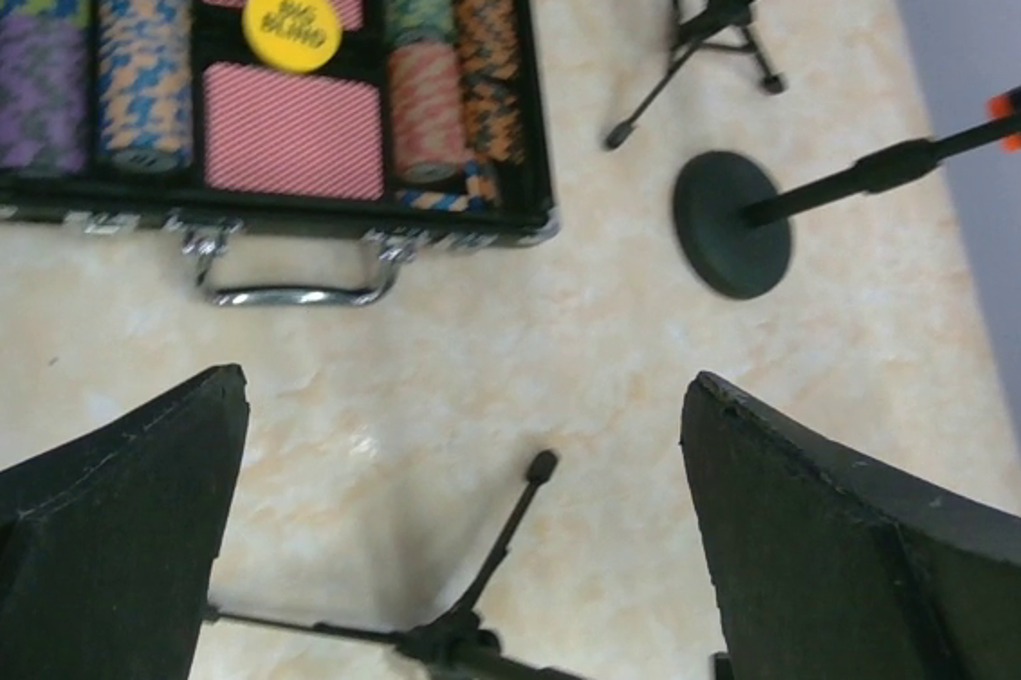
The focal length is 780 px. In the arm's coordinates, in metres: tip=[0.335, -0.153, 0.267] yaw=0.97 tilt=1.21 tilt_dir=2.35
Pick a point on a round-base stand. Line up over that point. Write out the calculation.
Round-base stand: at (731, 224)
Where the gripper would land: (204, 469)
Offset right in the picture ~ 0.339 m
Offset up in the picture ~ 0.180 m
Picture right, in the arm's axes = (cos(yaw), sin(yaw)) = (cos(0.97), sin(0.97)) = (0.565, 0.825)
Picture up, in the arm's axes = (-sin(yaw), cos(yaw)) = (-0.825, 0.565)
Move = offset right * picture right + offset up * picture up = 0.339 * (0.565, 0.825) + 0.180 * (-0.825, 0.565) = (0.043, 0.381) m
Goal = tip + move = (0.335, -0.153) + (0.043, 0.381) = (0.378, 0.228) m
Length of the move = sqrt(0.043**2 + 0.381**2) = 0.383 m
Lined up before the move (within 0.02 m)? 0.383 >= 0.02, so no
